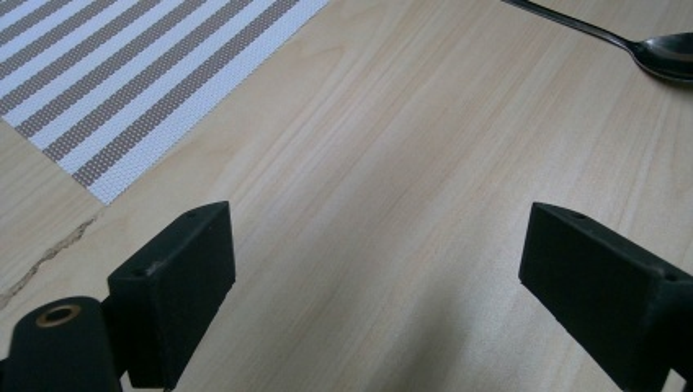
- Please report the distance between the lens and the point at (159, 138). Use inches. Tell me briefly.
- Estimated at 6.6 inches.
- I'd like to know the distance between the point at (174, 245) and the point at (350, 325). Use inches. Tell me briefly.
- Somewhere around 3.1 inches.
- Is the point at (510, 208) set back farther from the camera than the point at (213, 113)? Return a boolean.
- false
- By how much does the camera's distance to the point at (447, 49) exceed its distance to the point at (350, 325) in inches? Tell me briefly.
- The point at (447, 49) is 2.2 inches farther back.
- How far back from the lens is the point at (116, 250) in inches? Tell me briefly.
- Close to 5.6 inches.
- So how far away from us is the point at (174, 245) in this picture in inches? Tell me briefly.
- It's 2.9 inches away.
